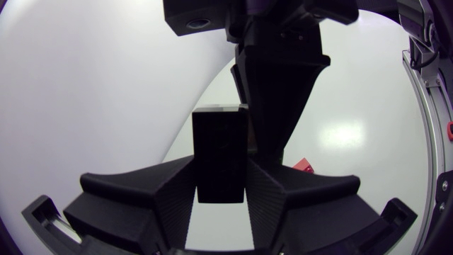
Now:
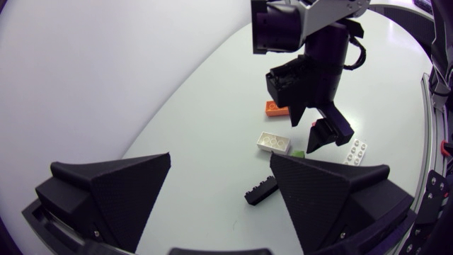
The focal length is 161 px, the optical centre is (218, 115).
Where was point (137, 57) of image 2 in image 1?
[118, 136]
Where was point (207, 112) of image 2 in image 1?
hidden
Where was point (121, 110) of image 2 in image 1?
hidden
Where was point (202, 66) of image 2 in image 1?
[181, 132]
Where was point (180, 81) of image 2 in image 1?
[165, 150]
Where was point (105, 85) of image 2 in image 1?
[96, 166]
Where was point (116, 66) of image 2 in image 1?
[101, 148]
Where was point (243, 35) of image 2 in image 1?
[213, 89]
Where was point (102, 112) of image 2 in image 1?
hidden
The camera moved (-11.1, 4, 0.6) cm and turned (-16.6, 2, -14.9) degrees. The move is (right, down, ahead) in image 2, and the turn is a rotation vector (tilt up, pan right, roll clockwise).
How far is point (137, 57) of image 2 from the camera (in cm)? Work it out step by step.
Match in image 1: (118, 136)
Lens distortion: too large to triangulate
Depth by eye ≈ 55.0 cm
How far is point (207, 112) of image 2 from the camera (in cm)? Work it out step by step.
Match in image 1: hidden, so can't triangulate
Depth by eye ≈ 49.6 cm
